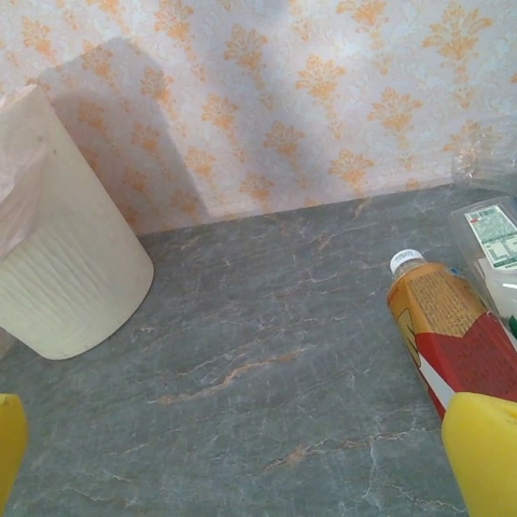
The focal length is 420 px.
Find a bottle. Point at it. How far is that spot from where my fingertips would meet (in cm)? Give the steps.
Where the fingertips would meet: pixel (234, 413), depth ≈ 9.3 cm
Bottle: pixel (461, 349), depth ≈ 27.1 cm
Ahead = object depth - fingertip depth = 27.1 - 9.3 = 17.8 cm
Right of the fingertips ≈ 14.8 cm
Down from the fingertips ≈ 2.6 cm
Total distance = √(ahead² + right² + down²) = √(17.8² + 14.8² + 2.6²) = 23.3 cm
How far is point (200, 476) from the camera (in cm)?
36.1
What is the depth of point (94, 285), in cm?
54.2
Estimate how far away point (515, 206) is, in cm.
35.3
